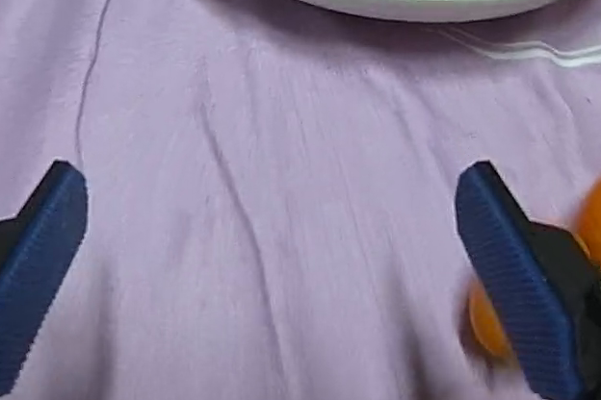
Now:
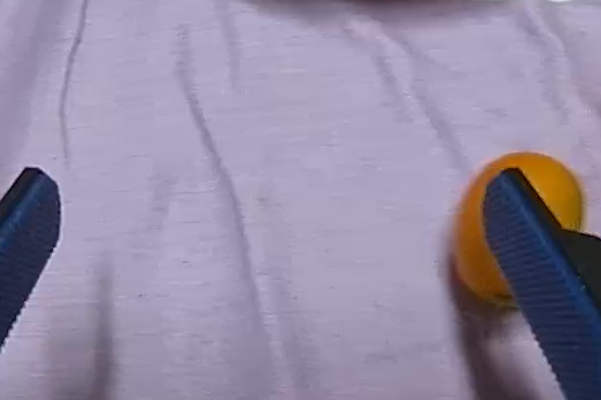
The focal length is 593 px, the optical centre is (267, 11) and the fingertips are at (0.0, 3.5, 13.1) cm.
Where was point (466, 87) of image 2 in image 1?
[479, 147]
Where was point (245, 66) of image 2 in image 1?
[264, 108]
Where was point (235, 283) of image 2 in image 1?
[255, 326]
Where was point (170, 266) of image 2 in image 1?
[189, 305]
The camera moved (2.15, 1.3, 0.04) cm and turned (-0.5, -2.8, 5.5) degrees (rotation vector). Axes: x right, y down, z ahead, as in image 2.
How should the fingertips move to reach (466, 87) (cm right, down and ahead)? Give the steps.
Match in image 1: (479, 147)
Lens distortion: too large to triangulate
Depth by eye ≈ 19.5 cm
Right of the camera ≈ 6.9 cm
Down from the camera ≈ 2.6 cm
From the fingertips = (right, down, depth) − fingertips = (6.9, 2.6, 19.5) − (0.0, 3.5, 13.1) = (6.9, -0.9, 6.4) cm
Would the fingertips close on that exact spot? no
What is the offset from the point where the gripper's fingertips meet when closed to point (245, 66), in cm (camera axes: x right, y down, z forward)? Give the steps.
Match in image 1: (264, 108)
Lens distortion: small
Without the rotation = (264, 108) rotated by (0.5, 2.8, -5.5) degrees = (302, 101)
Disparity in x = 302 − 245 = 57 px
Pixels from centre = 302 − 267 = 35 px
Depth = (focal length × move right − pixels from centre × move ahead) ÷ disparity = (593 × 2.15 − 35 × 0.04) ÷ 57 = (1274.95 − 1.4) ÷ 57 = 1273.55 ÷ 57 = 22.3 cm
Right of the camera = (x − centre x) × depth ÷ focal length = (245 − 267) × 22.3 ÷ 593 = -0.8 cm
Down from the camera = (y − centre y) × depth ÷ focal length = (66 − 11) × 22.3 ÷ 593 = 2.1 cm
From the fingertips = (right, down, depth) − fingertips = (-0.8, 2.1, 22.3) − (0.0, 3.5, 13.1) = (-0.8, -1.4, 9.2) cm
Would the fingertips close on that exact spot? no
